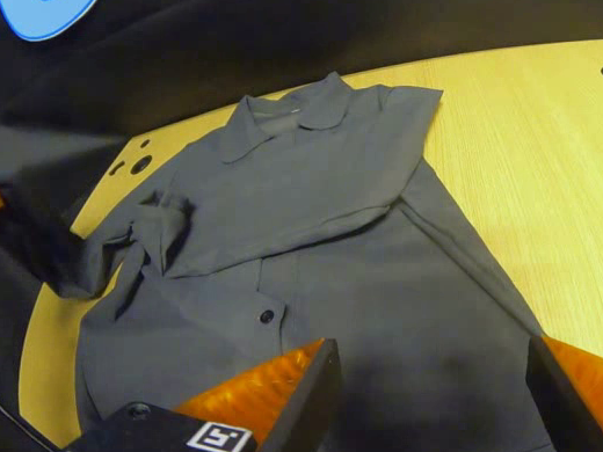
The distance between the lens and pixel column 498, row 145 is 0.355 metres.
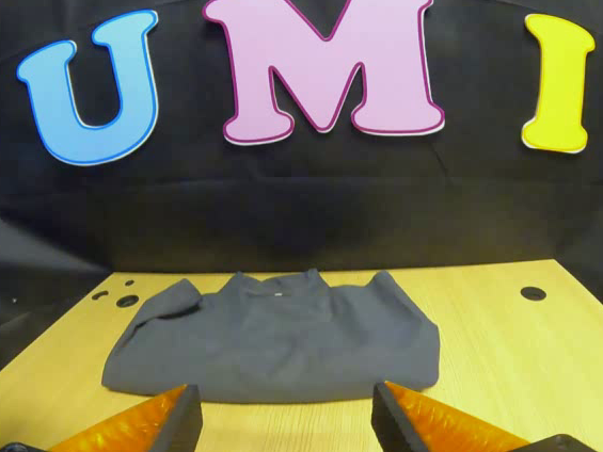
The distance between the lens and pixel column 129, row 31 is 0.426 metres.
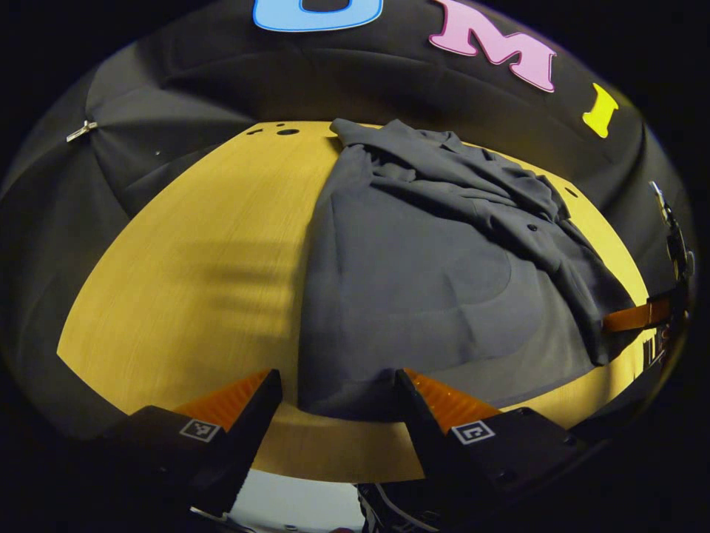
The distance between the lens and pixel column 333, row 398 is 0.123 metres.
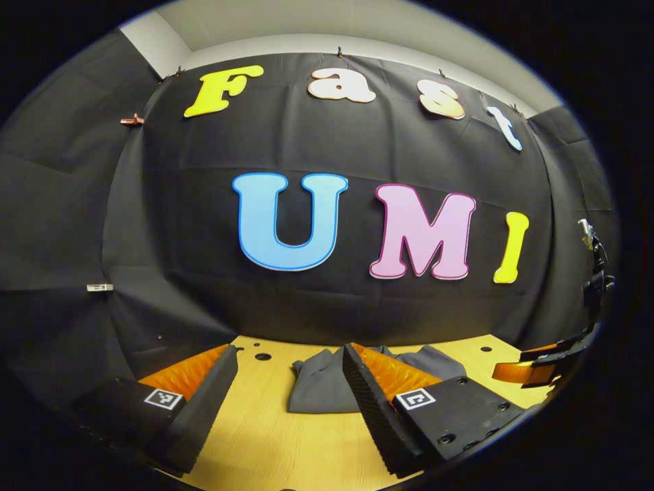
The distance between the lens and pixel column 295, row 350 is 0.650 metres.
